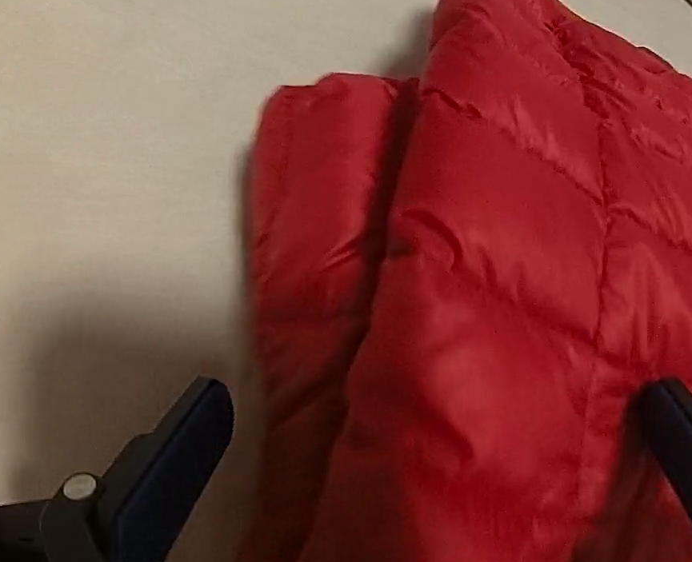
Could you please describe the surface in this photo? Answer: It is a plain, smooth-looking surface in a pale beige or cream colour.
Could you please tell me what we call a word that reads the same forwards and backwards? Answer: A palindrome
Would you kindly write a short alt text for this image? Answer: A robot gripper's dark fingers reach towards a folded red quilted item on a pale surface.
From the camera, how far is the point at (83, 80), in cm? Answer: 15.2 centimeters
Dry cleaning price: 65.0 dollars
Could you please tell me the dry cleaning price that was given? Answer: 65.0 dollars
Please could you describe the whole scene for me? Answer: A red, puffy quilted item, which looks like a folded jacket, fills much of the right side of the view. It rests on a pale surface, and the dark fingers of a gripper show at the lower left and right edges. Soft shadows fall across the surface on the left.
